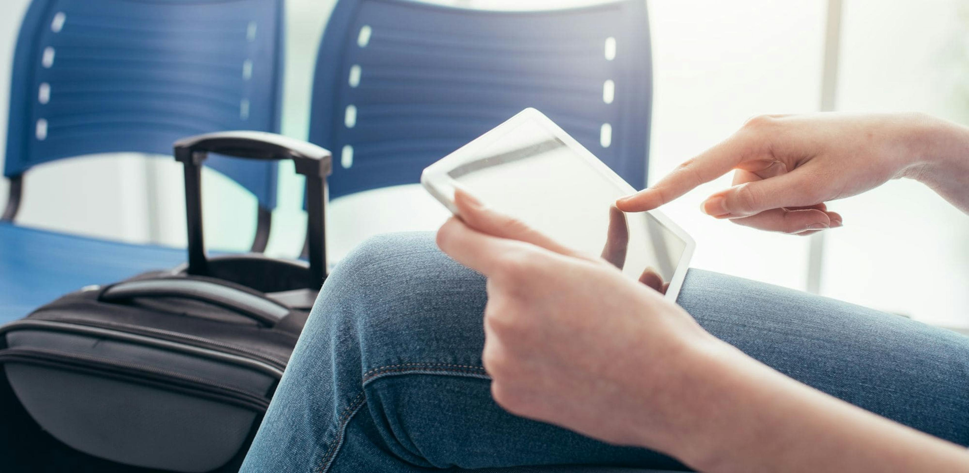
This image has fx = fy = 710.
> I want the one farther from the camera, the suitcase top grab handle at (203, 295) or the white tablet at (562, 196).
The suitcase top grab handle
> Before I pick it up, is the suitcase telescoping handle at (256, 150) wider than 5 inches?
Yes
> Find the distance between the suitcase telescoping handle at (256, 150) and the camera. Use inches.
30.6 inches
